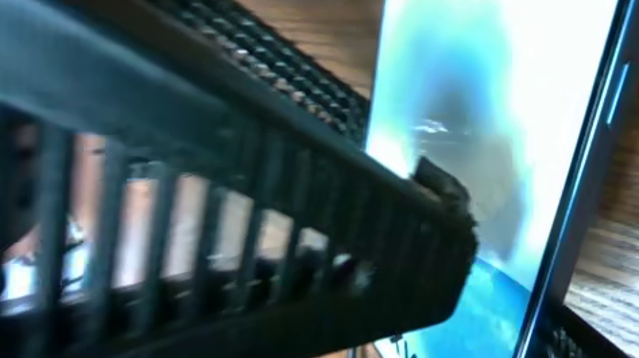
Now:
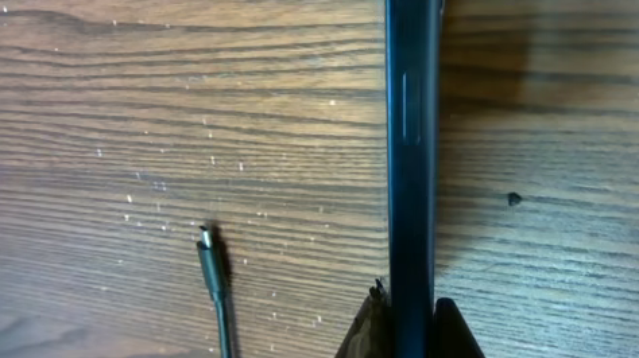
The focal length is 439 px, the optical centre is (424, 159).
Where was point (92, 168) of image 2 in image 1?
hidden
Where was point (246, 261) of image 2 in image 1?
hidden
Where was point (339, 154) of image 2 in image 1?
hidden
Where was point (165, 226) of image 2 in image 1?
hidden
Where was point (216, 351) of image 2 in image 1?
hidden
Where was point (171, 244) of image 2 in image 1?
hidden
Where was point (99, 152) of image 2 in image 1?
hidden
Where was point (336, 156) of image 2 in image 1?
hidden
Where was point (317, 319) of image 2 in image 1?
hidden
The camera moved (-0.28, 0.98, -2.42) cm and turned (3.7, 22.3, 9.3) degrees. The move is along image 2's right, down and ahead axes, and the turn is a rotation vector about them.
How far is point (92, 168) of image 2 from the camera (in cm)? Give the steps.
Match in image 1: hidden, so can't triangulate
Estimated depth ≈ 19.0 cm
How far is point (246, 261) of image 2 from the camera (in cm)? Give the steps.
Match in image 1: hidden, so can't triangulate
Estimated depth ≈ 18.1 cm
